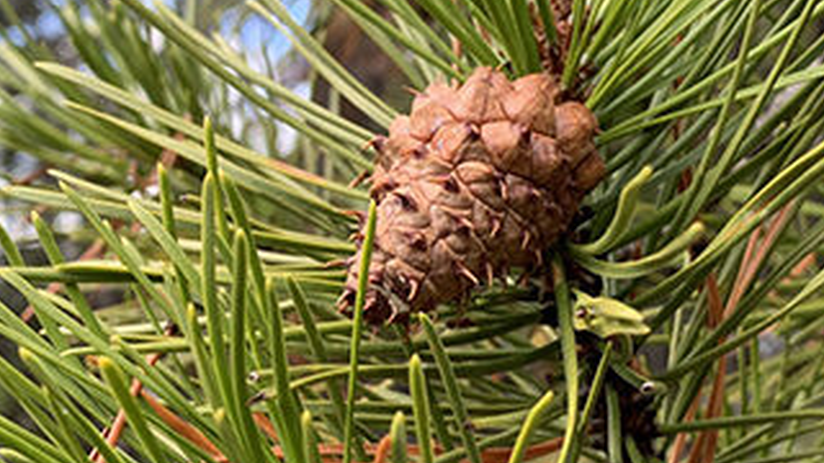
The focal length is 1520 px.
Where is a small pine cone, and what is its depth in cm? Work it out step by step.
Pixel: (472, 189)
Edge pixels: (351, 309), (562, 96)
Size in the image = √((562 − 351)² + (309 − 96)²) = 300 px
Physical size ≈ 4.0 cm
Depth = focal length × physical size / size in the image = 1520 × 4.0 / 300 = 20.3 cm
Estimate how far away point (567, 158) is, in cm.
20.3
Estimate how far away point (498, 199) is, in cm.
20.1
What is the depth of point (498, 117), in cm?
20.3
